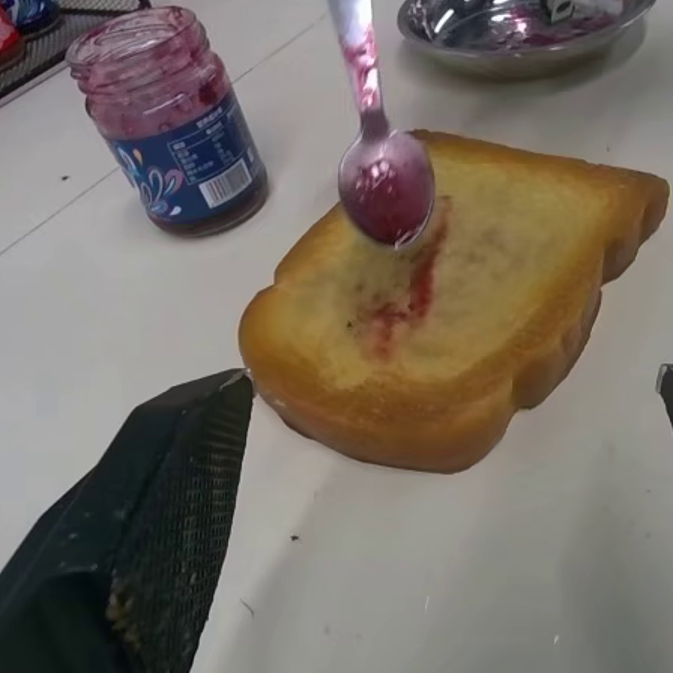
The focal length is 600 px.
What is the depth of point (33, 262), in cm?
28.4
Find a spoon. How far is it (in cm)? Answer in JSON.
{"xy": [385, 178], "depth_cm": 18.5}
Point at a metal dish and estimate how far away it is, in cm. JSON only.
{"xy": [481, 23], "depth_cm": 36.1}
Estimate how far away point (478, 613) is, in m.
0.15
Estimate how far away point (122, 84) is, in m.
0.22
